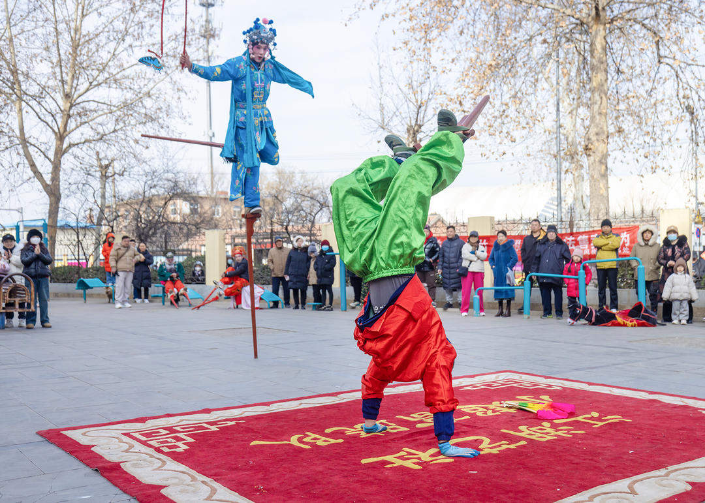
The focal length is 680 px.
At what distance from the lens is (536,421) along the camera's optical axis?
4227 millimetres

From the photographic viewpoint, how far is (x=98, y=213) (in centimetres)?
2573

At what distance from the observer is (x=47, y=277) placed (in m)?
11.2

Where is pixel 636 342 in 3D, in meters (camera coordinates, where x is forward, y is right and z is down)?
(8.33, 3.45, 1.10)

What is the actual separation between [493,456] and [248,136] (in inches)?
163

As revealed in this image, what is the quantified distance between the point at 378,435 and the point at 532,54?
16540 mm

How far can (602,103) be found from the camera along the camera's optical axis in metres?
17.0

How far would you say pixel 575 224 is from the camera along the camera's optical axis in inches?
556

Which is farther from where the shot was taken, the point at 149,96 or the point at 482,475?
the point at 149,96

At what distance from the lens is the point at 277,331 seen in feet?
32.9

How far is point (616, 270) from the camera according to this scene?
38.5 feet

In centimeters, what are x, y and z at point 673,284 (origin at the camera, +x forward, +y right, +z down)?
(1046, 492, 50)

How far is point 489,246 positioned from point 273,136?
8.49 m

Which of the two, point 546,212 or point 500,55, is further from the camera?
point 546,212

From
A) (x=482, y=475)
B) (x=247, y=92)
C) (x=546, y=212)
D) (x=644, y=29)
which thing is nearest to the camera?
(x=482, y=475)

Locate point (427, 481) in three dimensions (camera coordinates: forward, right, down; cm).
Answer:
(309, 34, 104)

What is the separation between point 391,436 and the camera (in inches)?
154

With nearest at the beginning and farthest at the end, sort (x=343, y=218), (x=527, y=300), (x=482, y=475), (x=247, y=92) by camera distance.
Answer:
(x=482, y=475), (x=343, y=218), (x=247, y=92), (x=527, y=300)

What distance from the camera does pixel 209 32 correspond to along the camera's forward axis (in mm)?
25781

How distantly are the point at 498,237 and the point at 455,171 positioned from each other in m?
8.73

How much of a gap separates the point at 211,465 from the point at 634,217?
39.0ft

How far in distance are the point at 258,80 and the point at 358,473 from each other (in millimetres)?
4596
